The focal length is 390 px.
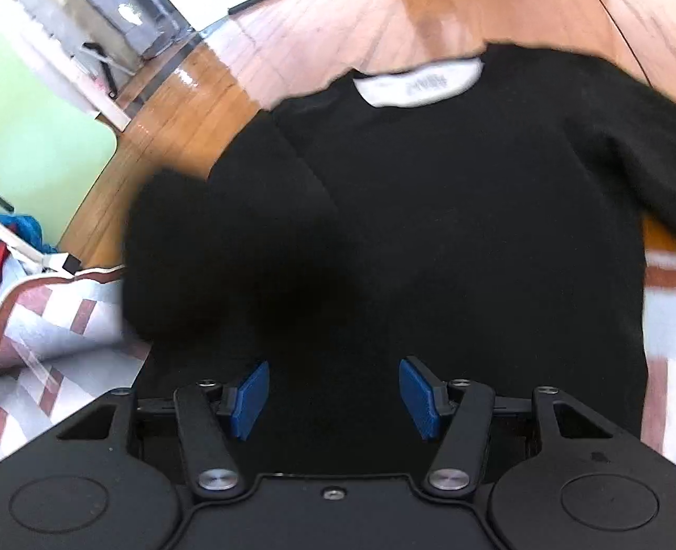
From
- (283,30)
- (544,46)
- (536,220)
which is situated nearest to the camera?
(536,220)

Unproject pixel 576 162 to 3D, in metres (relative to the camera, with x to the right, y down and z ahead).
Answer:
(0.170, -0.080, 0.232)

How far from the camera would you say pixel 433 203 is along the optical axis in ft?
0.911

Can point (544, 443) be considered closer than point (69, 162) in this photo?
Yes

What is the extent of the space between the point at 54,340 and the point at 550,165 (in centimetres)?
67.4

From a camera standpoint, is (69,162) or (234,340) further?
(69,162)

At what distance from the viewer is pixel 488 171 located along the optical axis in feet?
0.878

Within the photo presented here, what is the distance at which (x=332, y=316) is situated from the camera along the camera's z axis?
264 millimetres

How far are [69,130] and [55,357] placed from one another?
65.4 centimetres

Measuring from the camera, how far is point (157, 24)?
5.759 feet

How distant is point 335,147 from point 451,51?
19.6 centimetres

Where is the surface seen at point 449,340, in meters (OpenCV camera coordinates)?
(0.065, 0.038, 0.219)

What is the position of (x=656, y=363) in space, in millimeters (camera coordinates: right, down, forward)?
(174, 48, 155)

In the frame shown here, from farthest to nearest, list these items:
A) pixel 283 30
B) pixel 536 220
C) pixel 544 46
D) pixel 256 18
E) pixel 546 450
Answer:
pixel 256 18 → pixel 283 30 → pixel 544 46 → pixel 536 220 → pixel 546 450

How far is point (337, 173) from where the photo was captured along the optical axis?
1.149 feet

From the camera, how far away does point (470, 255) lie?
0.239 m

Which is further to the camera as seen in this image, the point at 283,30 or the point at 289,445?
the point at 283,30

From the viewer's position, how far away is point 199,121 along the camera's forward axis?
2.184ft

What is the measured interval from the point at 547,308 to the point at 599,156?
12.4 cm

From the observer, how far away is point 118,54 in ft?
5.914

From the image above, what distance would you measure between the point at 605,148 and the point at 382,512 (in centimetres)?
27.5

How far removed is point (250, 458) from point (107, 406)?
7.10 inches

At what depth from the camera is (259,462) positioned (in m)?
0.231
